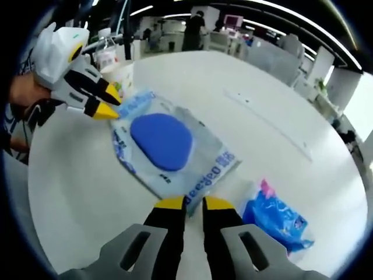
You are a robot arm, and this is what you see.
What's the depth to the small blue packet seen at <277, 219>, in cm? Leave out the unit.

10

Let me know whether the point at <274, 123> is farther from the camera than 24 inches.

no

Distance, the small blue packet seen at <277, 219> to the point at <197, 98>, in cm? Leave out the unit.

26

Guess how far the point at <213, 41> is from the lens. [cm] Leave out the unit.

205

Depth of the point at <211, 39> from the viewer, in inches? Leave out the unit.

81

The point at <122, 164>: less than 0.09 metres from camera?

no

